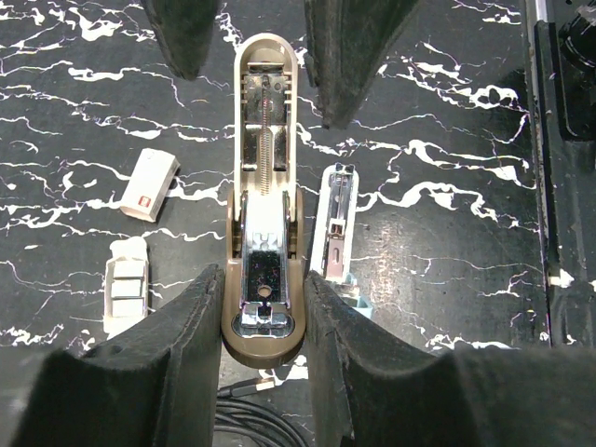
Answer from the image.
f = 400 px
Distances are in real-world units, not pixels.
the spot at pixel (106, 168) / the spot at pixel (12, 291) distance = 0.12 m
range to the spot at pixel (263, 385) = 0.28 m
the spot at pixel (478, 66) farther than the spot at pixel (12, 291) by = 0.09 m
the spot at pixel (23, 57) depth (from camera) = 0.37 m
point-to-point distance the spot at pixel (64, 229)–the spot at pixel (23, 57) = 0.19 m
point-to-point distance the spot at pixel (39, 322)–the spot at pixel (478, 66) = 0.44 m
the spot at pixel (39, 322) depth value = 0.29 m
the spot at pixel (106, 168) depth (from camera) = 0.34 m
